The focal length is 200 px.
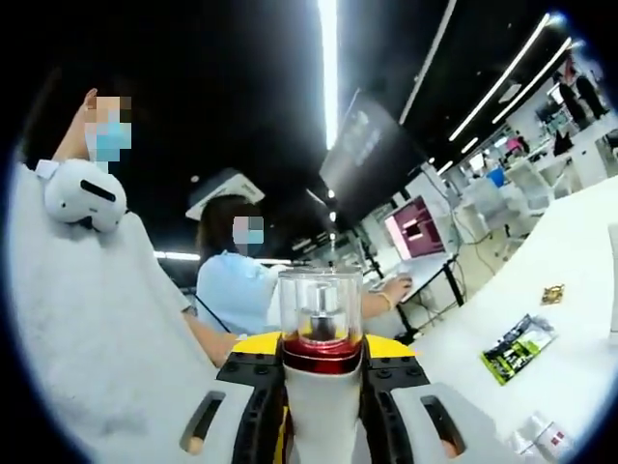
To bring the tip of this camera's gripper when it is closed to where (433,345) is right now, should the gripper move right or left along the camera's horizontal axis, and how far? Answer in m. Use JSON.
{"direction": "right", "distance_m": 0.272}

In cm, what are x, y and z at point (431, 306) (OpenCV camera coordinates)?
(114.9, 67.7, 186.2)

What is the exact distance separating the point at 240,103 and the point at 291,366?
2183mm

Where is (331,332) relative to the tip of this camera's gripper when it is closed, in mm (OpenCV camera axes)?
(-7, -17, -45)

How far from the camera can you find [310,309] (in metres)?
0.08

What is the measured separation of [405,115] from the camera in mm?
2847

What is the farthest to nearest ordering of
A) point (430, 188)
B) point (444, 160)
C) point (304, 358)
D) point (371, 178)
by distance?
point (444, 160) → point (430, 188) → point (371, 178) → point (304, 358)

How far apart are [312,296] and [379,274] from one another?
1.58 metres

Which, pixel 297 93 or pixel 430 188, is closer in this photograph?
pixel 297 93

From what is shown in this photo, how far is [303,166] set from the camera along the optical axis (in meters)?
3.01

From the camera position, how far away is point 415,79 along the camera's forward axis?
2.04 metres

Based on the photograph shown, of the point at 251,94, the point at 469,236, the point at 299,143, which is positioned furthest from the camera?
the point at 469,236

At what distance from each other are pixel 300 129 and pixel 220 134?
3.277ft

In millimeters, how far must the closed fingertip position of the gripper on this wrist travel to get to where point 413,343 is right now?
493

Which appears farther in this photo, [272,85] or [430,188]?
[430,188]

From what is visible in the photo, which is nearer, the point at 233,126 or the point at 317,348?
the point at 317,348

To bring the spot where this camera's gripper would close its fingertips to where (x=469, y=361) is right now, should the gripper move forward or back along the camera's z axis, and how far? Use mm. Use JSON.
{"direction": "forward", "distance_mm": 149}

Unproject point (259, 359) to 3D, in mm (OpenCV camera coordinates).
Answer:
(-26, 49, 73)

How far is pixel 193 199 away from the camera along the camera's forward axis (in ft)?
7.48

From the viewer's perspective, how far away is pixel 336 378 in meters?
0.08

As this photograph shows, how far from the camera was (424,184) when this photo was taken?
159.52 inches

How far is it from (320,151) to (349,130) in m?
2.35

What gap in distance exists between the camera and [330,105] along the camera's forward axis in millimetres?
1921

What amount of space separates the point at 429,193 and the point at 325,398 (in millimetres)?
4704

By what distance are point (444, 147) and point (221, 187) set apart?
5.28 meters

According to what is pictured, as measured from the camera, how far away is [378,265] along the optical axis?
1.58 metres

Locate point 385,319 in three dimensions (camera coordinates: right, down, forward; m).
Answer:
(0.596, 0.717, 1.753)
